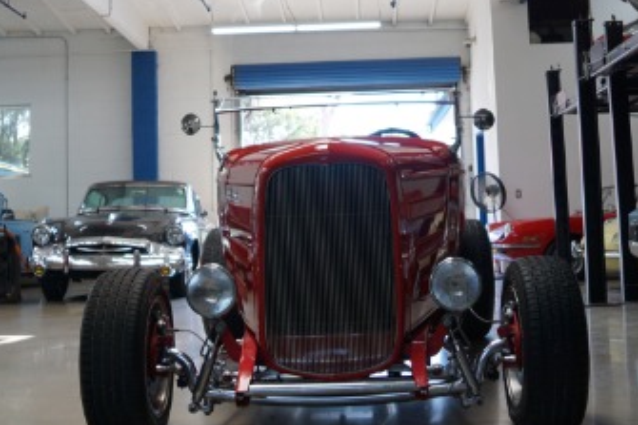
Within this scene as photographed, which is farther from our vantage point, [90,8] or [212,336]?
[90,8]

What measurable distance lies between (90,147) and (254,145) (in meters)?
12.1

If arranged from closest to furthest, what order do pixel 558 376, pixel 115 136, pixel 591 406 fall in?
pixel 558 376 < pixel 591 406 < pixel 115 136

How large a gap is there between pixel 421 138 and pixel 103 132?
12.0 metres

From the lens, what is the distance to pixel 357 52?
1394 cm

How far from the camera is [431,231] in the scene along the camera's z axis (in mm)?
2582

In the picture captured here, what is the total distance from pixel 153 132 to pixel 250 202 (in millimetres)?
11707

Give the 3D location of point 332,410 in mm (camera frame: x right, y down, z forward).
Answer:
(61, 867, 2957)

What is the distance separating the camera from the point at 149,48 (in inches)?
553

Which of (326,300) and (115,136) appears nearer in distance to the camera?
(326,300)

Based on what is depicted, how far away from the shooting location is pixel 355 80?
45.1 feet

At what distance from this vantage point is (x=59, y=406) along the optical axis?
10.5 ft

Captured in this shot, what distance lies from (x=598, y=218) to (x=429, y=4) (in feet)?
26.5

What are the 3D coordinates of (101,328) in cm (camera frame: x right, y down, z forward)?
(-75, 40, 238)

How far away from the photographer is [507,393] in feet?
8.64

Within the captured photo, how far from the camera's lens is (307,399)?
7.06 ft

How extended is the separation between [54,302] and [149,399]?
252 inches

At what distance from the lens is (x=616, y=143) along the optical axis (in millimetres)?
6361

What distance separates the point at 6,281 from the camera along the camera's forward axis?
840cm

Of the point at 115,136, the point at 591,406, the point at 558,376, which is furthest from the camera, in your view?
the point at 115,136

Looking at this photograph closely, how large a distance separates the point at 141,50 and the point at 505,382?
1267 cm

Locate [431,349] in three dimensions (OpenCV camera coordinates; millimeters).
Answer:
(414, 504, 2467)
